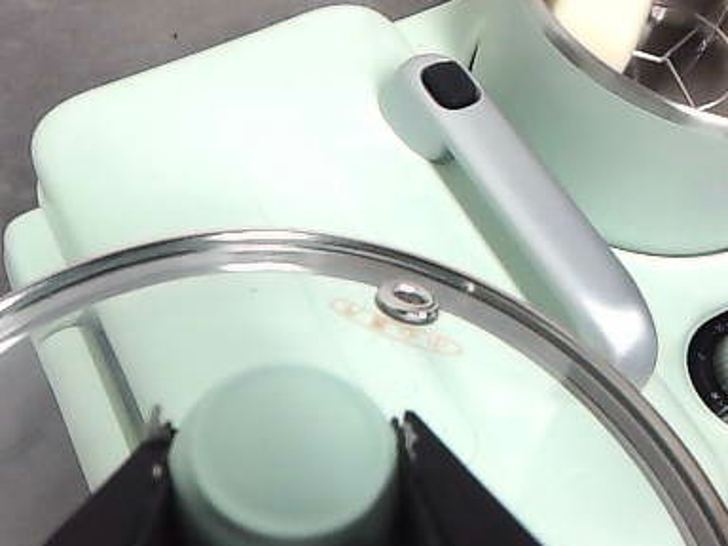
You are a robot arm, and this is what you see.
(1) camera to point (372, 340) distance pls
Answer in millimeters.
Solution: 199 millimeters
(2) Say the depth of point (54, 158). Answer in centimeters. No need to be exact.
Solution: 32 centimeters
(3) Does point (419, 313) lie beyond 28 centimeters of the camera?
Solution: nope
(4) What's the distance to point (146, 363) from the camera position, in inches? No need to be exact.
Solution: 7 inches
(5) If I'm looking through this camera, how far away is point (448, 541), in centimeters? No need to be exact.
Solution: 9 centimeters
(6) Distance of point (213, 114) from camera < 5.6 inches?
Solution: nope
